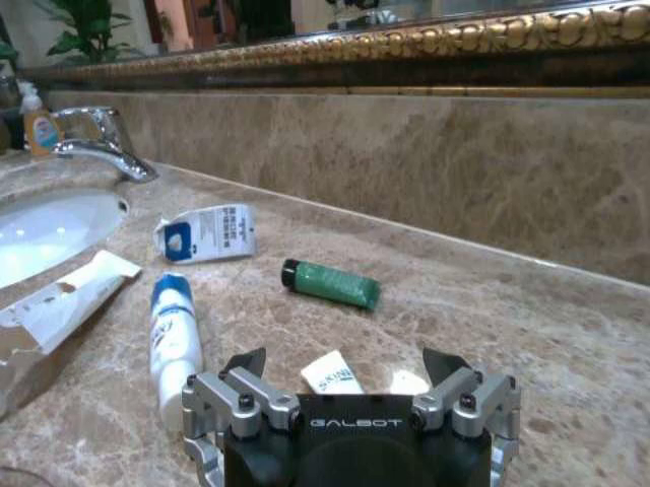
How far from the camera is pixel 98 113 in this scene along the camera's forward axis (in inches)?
26.48

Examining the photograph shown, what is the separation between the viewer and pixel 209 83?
1.919 feet

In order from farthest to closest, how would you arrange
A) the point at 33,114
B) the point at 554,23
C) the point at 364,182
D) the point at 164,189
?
the point at 33,114 → the point at 164,189 → the point at 364,182 → the point at 554,23

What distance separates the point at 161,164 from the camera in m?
0.78

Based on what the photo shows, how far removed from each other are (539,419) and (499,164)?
0.20m

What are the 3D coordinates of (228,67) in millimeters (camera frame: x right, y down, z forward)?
(-162, -222, 533)

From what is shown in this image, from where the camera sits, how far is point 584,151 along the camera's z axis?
29.3 centimetres

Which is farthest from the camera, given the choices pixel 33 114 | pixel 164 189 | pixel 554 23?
pixel 33 114

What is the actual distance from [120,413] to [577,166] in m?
0.43

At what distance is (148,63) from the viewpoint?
0.67 m

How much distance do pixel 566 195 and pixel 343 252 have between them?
9.05 inches

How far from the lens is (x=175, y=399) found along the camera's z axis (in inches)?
8.99

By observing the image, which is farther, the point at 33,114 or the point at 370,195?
the point at 33,114

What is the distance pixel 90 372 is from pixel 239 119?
1.227 ft

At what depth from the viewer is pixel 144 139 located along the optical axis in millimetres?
803

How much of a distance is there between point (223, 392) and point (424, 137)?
0.32 meters

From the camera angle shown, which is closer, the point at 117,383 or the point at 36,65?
the point at 117,383

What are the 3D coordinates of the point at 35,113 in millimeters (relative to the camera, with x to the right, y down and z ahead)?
(-885, -311, 994)

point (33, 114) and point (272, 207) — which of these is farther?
point (33, 114)

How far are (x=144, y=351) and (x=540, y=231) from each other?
0.40 metres

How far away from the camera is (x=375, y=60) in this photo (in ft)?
1.25

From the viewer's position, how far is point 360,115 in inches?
16.58

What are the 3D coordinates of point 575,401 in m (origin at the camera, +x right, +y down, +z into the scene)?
(0.171, 0.078, 0.226)
